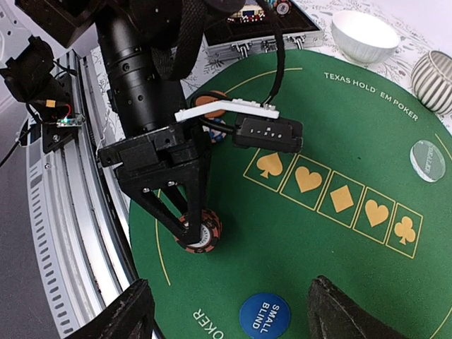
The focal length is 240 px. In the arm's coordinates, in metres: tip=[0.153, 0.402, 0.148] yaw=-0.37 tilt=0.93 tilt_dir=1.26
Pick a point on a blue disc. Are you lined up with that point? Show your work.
Blue disc: pixel (265, 312)
Where the gripper would land, going straight down: (243, 288)
Error right in the picture ≈ 0.021 m
Error up in the picture ≈ -0.025 m
Picture right, in the arm's axes = (cos(yaw), sin(yaw)) = (cos(-0.37), sin(-0.37)) = (0.932, -0.362)
Picture up, in the arm's axes = (-sin(yaw), cos(yaw)) = (0.362, 0.932)
Move = error right × picture right + error up × picture up = 0.021 × (0.932, -0.362) + (-0.025) × (0.362, 0.932) = (0.011, -0.031) m
Target = tip + move = (0.153, 0.402) + (0.011, -0.031) = (0.164, 0.371) m
Length of the move = √(0.011² + (-0.031)²) = 0.033 m
Lined up (within 0.02 m)? 0.033 ≥ 0.02, so no
